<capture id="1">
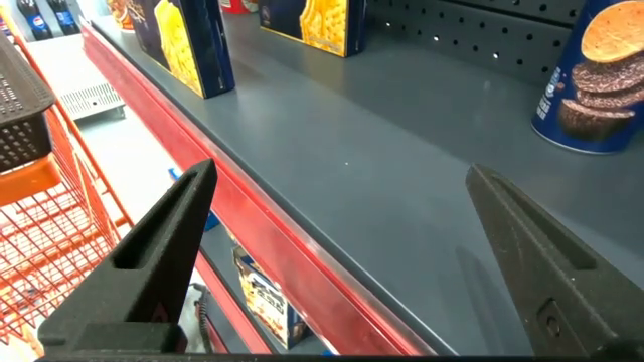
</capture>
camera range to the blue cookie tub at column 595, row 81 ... 197 mm
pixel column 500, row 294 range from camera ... 150 mm
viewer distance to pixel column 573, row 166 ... 214 mm
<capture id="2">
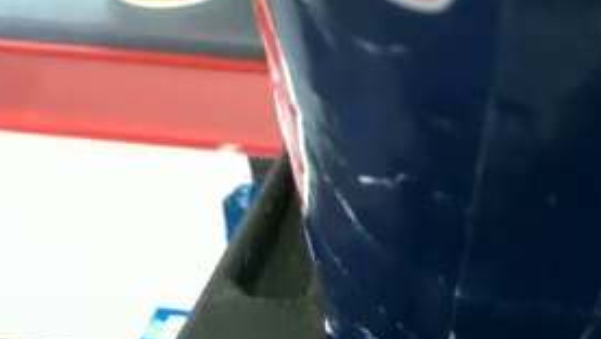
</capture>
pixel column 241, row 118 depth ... 301 mm
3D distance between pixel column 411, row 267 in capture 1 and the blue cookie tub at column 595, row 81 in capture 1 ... 165 mm
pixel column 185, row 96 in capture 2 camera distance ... 304 mm
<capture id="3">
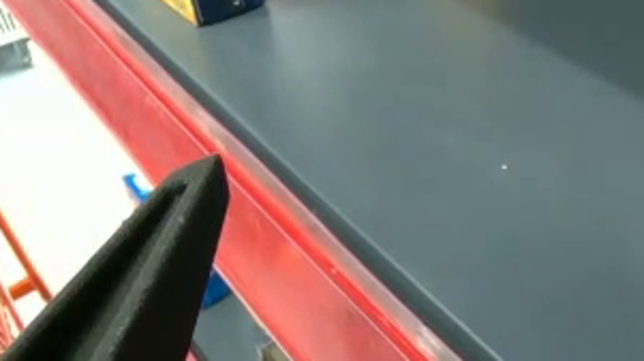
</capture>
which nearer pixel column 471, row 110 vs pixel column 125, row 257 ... pixel column 125, row 257
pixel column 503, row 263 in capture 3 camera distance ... 178 mm
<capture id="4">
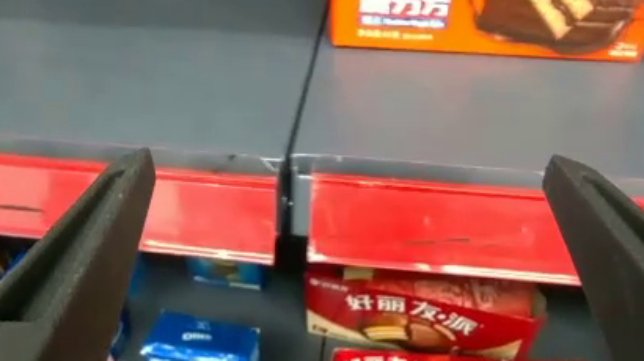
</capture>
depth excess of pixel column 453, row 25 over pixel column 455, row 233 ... 57 mm
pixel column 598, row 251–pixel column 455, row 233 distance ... 98 mm
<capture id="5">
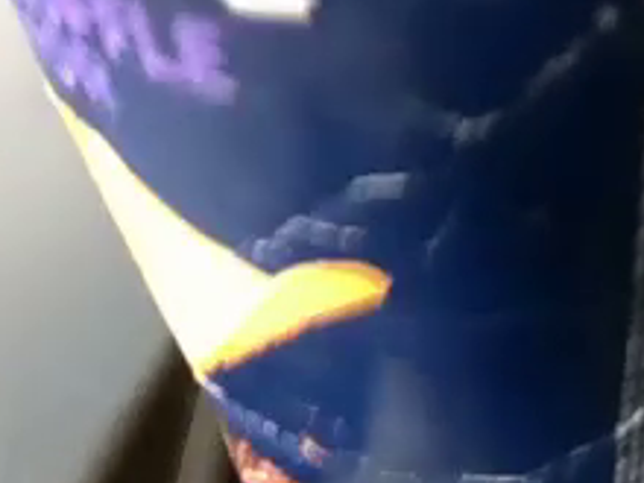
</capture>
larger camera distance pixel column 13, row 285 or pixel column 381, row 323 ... pixel column 13, row 285
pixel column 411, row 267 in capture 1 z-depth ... 159 mm
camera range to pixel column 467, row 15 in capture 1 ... 307 mm
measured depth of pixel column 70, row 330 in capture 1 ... 61 mm
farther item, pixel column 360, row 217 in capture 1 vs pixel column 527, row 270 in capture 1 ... pixel column 360, row 217 in capture 1
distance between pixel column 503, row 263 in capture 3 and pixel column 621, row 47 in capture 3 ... 119 mm
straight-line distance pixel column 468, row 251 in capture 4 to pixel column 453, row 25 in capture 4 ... 118 mm
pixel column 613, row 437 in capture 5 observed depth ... 70 mm
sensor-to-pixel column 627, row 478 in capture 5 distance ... 75 mm
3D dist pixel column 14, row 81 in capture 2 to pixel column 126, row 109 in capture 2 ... 49 mm
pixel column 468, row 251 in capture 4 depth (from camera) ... 198 mm
